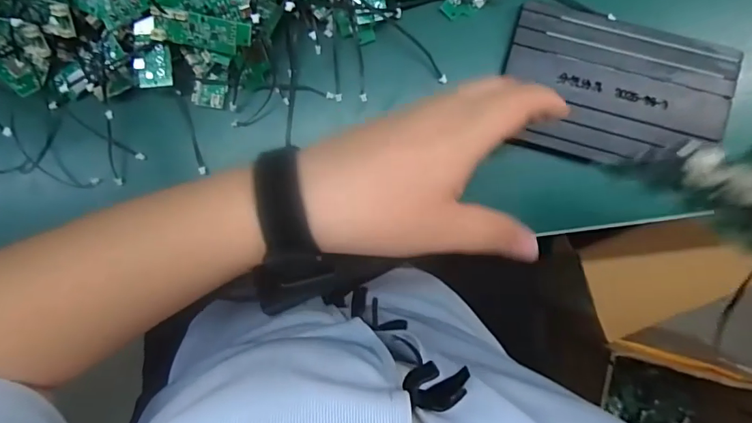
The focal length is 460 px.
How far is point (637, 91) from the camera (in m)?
0.314
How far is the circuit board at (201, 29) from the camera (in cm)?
31.0
